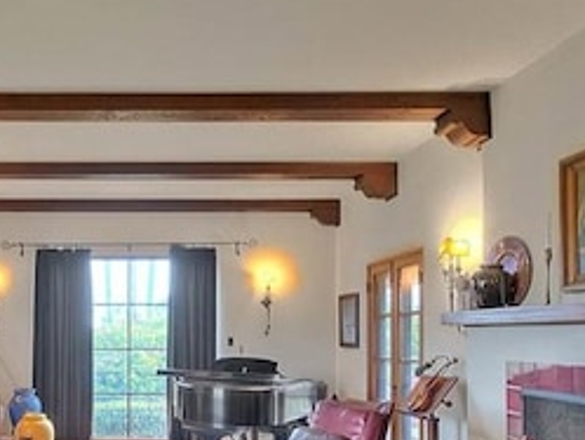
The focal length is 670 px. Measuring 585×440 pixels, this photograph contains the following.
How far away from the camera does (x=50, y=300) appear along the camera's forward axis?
752 cm

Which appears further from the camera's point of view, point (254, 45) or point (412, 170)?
point (412, 170)

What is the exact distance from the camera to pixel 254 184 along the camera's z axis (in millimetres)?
7259

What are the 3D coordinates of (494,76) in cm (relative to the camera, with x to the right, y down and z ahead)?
(111, -80, 459)

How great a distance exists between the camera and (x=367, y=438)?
147 inches

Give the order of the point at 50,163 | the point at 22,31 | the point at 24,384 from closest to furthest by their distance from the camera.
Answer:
the point at 22,31
the point at 50,163
the point at 24,384

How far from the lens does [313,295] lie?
836 centimetres

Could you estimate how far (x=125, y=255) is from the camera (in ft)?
25.9

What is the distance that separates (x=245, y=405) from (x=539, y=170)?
9.87 feet

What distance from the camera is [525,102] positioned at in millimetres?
4488

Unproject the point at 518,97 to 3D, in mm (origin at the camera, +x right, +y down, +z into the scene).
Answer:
(1234, -670, 4558)

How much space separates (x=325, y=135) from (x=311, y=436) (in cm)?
253

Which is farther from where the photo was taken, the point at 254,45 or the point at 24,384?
the point at 24,384

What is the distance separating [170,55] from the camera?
3.79 meters

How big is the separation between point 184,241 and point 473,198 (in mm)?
3722

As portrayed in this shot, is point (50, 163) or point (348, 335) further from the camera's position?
point (348, 335)

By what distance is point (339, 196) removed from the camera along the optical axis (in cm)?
811

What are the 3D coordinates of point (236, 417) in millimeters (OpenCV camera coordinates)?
(-506, 1763, 5913)

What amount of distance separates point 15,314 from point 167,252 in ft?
6.49

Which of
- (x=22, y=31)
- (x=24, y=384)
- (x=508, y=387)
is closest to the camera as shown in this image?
(x=22, y=31)

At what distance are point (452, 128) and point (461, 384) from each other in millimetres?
1781

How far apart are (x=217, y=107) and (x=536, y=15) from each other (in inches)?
69.5

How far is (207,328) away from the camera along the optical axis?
7941 mm
